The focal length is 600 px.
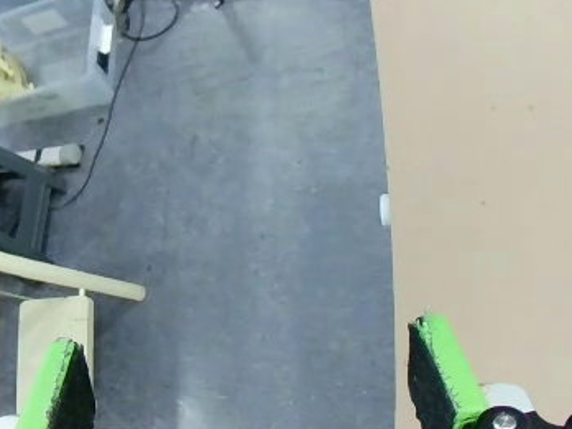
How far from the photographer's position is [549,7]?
1.633ft

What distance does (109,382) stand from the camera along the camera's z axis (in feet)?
4.690

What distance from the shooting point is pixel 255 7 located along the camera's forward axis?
1.706 metres

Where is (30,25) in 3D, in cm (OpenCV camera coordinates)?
(-84.8, -63.1, 179.4)

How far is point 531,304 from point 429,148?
153mm

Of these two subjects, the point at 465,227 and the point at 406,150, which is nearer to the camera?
the point at 465,227

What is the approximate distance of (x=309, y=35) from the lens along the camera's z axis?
1.620m

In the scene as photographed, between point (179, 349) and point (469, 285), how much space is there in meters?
1.083

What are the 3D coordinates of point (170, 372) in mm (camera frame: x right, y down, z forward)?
(-276, 388, 1403)

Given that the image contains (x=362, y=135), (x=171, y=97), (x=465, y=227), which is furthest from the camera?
(x=171, y=97)

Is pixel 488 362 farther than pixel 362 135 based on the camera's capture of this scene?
No

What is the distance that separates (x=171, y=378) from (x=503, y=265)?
3.644ft

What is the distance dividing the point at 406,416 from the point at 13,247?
1292 mm

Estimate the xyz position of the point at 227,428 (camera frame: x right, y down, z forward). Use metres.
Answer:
(-0.128, 0.500, 1.329)

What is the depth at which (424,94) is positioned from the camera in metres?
0.504

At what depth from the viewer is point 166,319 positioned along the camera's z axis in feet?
4.759

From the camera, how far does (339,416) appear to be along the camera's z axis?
4.208 feet

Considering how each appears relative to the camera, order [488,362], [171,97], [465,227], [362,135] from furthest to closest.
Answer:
[171,97] → [362,135] → [465,227] → [488,362]

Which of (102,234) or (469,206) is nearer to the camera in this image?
(469,206)

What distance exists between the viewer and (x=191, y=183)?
1.561m

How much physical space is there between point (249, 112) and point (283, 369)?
0.683m

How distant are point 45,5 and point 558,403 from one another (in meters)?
1.827

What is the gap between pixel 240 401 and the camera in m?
1.342
